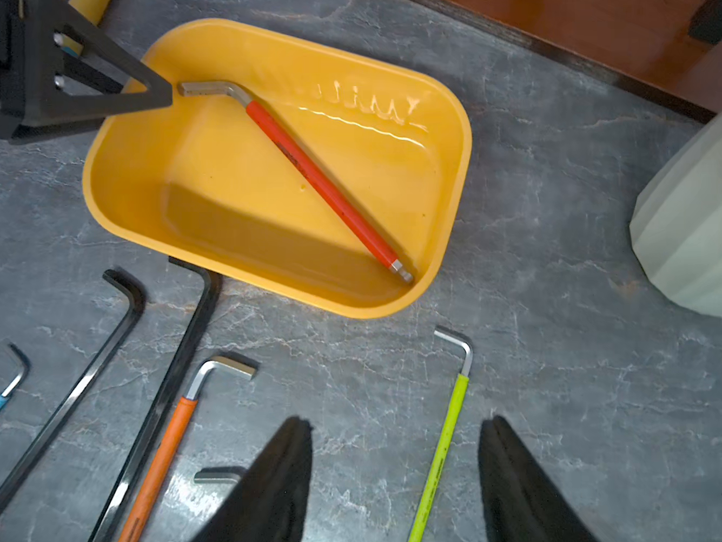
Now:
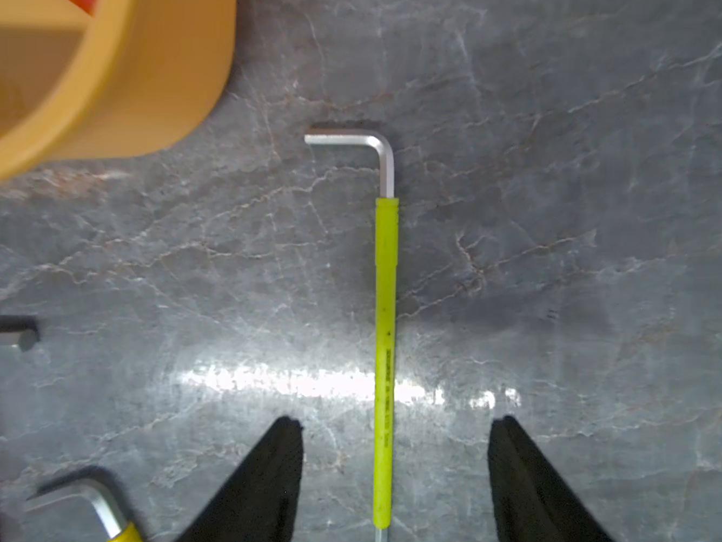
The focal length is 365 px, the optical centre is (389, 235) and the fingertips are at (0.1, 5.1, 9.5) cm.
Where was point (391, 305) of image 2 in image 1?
[450, 433]
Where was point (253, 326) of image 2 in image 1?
[371, 416]
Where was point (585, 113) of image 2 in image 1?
[566, 372]
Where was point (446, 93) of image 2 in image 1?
[503, 337]
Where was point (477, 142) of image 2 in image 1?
[512, 365]
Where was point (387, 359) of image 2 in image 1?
[440, 464]
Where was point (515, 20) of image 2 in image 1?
[540, 318]
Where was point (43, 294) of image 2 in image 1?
[270, 353]
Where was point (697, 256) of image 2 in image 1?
[613, 472]
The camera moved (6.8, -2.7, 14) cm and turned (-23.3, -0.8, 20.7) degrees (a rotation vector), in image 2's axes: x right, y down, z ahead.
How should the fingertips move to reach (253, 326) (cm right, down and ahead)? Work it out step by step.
Same point in image 1: (371, 416)
Lens distortion: small
With the camera's turn undone = (371, 416) rotated by (23.3, 0.8, -20.7) degrees = (411, 252)
Parallax in x = 411 - 253 = 158 px
Pixels from centre = 411 - 389 = 22 px
Depth = (focal length · move right - pixels from centre · move ahead) / parallax = (365 · 6.8 - 22 · 14) / 158 = (2482 - 308) / 158 = 2174 / 158 = 13.8 cm
Right of the camera ≈ -5.1 cm
Down from the camera ≈ 3.2 cm
Offset = (right, down, depth) - fingertips = (-5.1, 3.2, 13.8) - (0.1, 5.1, 9.5) = (-5.2, -1.9, 4.3) cm
If I closed now, would that point be between the fingertips? no
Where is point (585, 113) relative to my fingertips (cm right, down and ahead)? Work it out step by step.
Same point in image 1: (566, 372)
Lens distortion: small, but non-square pixels can throw off triangulation
Estimated depth ≈ 12.9 cm
Right of the camera ≈ 7.0 cm
Down from the camera ≈ -4.0 cm
Offset = (right, down, depth) - fingertips = (7.0, -4.0, 12.9) - (0.1, 5.1, 9.5) = (6.9, -9.1, 3.4) cm
If I closed now, would that point be between the fingertips? no
